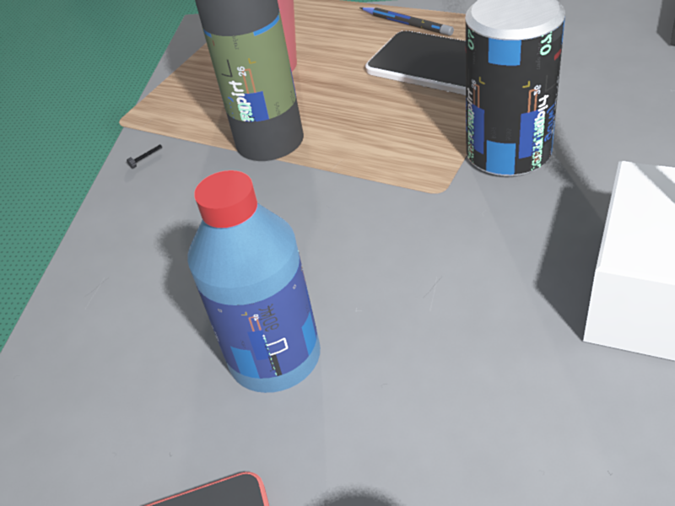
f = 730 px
- farther target (the surface at column 10, row 79, the bolt near column 133, row 162): the surface at column 10, row 79
- depth at the pen near column 410, row 20: 74 cm
- more remote of the bottle near column 252, row 286 and the can near column 512, row 83: the can
